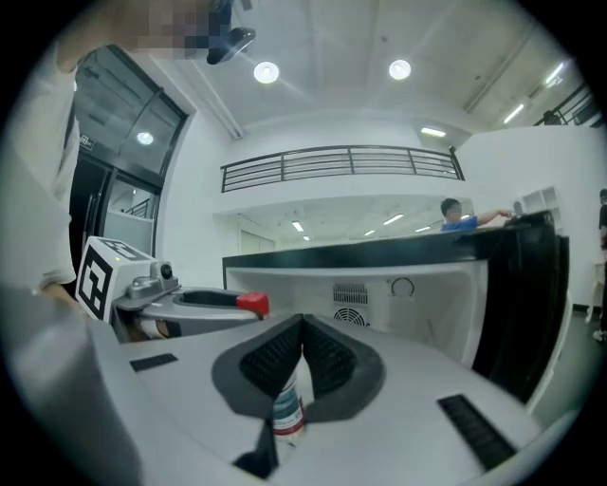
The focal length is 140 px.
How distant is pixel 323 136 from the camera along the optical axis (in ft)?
9.89

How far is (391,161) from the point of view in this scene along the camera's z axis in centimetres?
277.0

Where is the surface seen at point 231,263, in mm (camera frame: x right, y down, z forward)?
(-147, 36, 264)

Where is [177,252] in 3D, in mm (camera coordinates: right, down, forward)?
(-2210, 119, 1980)

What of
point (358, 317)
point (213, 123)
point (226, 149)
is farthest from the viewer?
point (226, 149)

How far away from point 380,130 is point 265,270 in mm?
4569

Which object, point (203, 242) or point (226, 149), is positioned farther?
point (226, 149)

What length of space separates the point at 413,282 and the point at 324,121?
437.9 cm

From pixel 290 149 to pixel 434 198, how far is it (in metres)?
3.60

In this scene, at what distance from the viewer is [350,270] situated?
0.12m

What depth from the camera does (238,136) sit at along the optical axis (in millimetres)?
3315

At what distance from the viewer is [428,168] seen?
104.87 inches

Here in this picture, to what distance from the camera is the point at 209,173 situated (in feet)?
8.92

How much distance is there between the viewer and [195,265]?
7.797 ft

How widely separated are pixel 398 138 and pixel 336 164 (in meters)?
2.06

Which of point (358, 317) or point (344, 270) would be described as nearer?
point (344, 270)

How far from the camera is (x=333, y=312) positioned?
344mm

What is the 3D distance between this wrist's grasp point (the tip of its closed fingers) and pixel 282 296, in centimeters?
30.6

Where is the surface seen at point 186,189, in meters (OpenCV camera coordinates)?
(-2.268, -1.059, 2.146)

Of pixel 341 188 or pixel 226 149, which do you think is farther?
pixel 226 149

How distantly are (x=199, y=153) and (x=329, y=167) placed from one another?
288.6 centimetres

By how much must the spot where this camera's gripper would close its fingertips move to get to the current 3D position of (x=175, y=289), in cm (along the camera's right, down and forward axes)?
(-14.8, 0.0, 2.6)

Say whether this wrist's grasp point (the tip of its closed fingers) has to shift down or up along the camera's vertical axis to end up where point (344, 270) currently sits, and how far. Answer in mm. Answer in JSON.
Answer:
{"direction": "up", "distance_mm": 31}

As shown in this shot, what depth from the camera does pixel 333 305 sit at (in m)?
0.35

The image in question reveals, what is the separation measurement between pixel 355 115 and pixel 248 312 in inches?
187.62

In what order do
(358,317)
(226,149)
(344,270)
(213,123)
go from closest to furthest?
1. (344,270)
2. (358,317)
3. (213,123)
4. (226,149)

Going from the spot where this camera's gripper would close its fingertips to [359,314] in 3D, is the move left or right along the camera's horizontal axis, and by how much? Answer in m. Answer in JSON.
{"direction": "right", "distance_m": 0.132}
